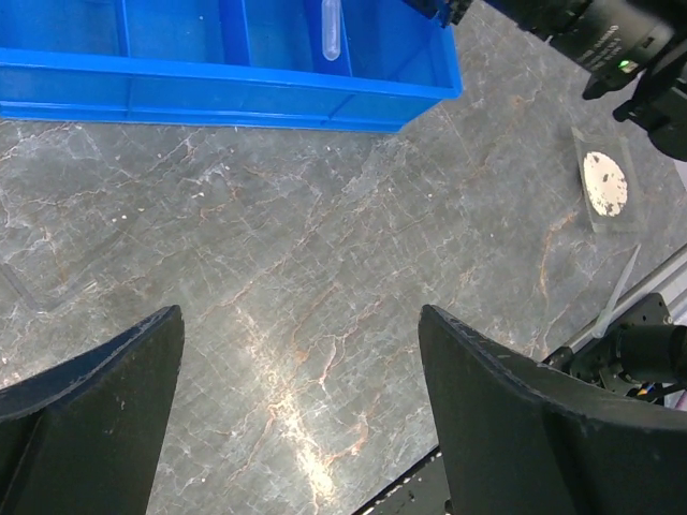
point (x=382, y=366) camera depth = 41.3cm
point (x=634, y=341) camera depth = 52.6cm
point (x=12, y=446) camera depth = 5.9cm
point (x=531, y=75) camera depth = 57.0cm
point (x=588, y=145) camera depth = 59.9cm
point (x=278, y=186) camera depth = 39.1cm
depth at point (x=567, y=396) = 8.1cm
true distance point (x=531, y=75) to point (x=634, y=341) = 32.5cm
